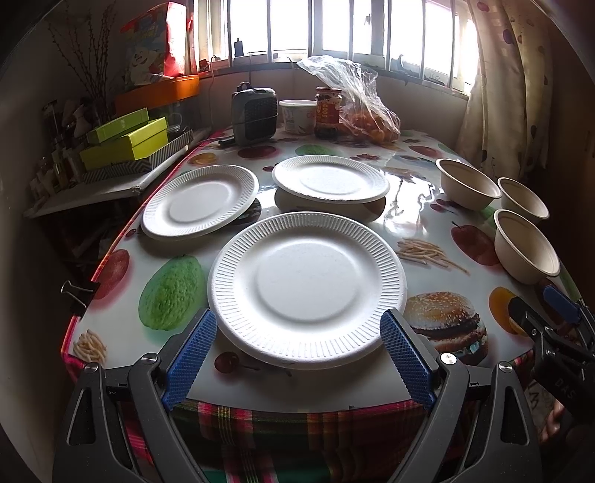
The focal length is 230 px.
1. From the counter at (420, 230), how far is the thin plate at (307, 286), in mm? Answer in JSON.
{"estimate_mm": 168}
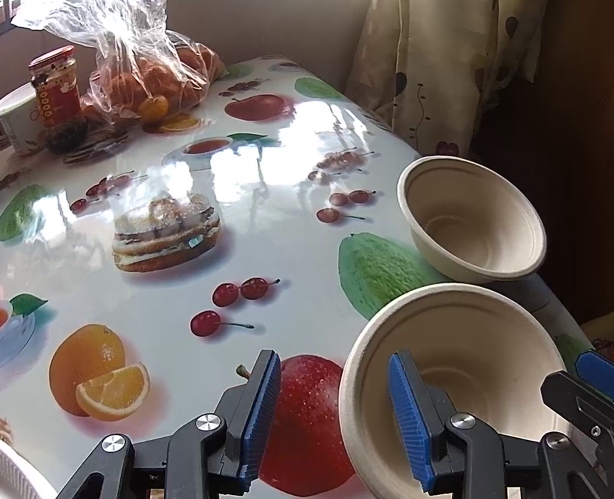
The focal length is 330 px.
2. From the spot at (330, 493), how far is the desk at (281, 175), in mm? Answer in JSON.
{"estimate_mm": 271}
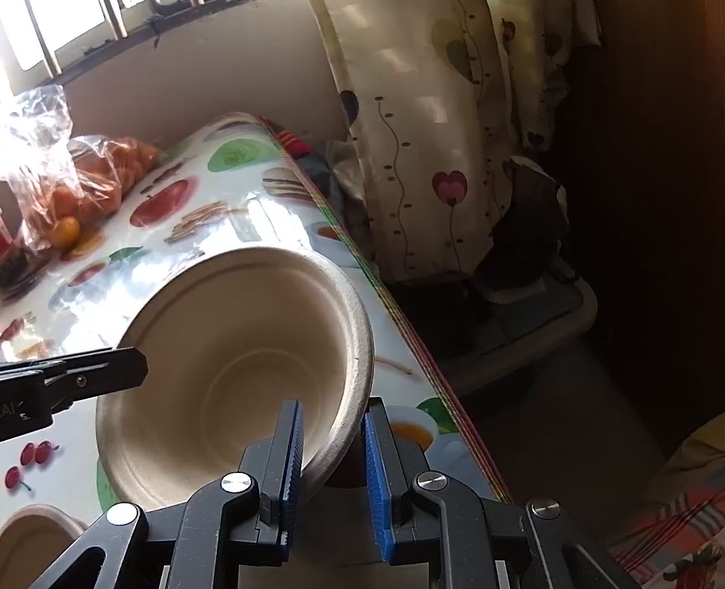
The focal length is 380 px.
3. From the spot at (229, 402), how far is the spot at (231, 115), in mm? Answer in JSON.
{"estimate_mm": 513}
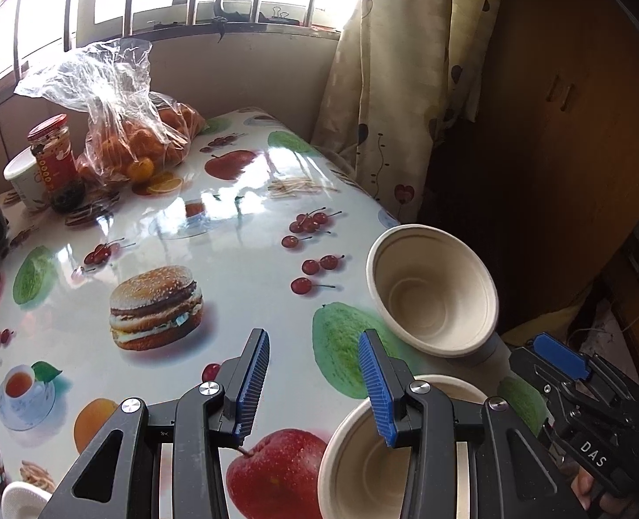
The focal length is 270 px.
4. From the table at (243, 254), how far is the spot at (287, 400), in mm? Answer in JSON.
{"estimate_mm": 149}
